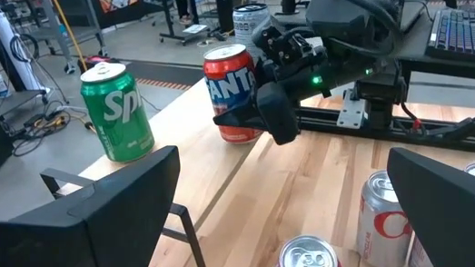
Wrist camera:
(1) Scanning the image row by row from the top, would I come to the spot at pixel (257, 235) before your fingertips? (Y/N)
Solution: N
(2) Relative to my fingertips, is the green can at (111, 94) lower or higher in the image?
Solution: higher
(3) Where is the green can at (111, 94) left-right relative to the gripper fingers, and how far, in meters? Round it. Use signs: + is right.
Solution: -0.18
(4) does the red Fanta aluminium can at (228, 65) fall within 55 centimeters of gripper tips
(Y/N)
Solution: Y
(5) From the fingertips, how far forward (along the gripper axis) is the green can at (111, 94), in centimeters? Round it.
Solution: 23
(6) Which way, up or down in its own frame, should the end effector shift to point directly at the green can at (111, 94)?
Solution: down
